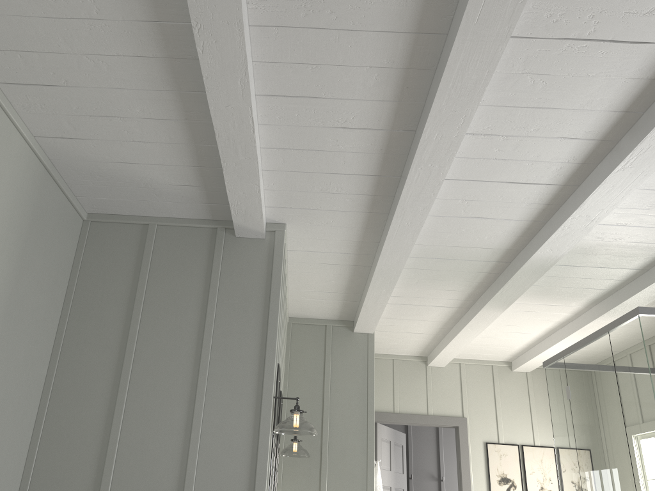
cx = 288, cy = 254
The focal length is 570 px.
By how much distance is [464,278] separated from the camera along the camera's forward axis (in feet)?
12.6

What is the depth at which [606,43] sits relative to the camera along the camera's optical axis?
1909mm

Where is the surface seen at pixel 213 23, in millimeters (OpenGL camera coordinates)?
(-237, 741, -1818)

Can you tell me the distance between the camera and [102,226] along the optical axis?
10.8ft

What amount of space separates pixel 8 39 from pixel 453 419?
16.2 feet

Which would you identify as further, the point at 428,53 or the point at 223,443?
the point at 223,443

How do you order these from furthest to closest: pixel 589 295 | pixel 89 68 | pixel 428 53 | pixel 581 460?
pixel 589 295 > pixel 581 460 > pixel 89 68 > pixel 428 53

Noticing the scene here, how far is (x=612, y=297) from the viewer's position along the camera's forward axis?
3.93m

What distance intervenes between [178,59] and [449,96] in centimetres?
101

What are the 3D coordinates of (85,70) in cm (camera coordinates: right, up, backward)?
(-79, 72, -220)

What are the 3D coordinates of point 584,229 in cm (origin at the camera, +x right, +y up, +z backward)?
(153, 13, -291)

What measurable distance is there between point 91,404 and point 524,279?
264 centimetres

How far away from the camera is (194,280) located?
315 cm

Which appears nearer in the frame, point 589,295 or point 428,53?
point 428,53

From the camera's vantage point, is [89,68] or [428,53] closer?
[428,53]

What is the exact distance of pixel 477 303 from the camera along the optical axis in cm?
421

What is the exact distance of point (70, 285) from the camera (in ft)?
10.3

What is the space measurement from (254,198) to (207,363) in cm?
89

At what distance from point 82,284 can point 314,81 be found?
1.78m

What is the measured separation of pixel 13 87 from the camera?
7.61ft

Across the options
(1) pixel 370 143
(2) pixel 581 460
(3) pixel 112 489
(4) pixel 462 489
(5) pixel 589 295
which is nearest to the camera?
(1) pixel 370 143

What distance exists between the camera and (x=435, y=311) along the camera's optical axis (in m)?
4.50

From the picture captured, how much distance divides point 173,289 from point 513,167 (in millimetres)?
1856
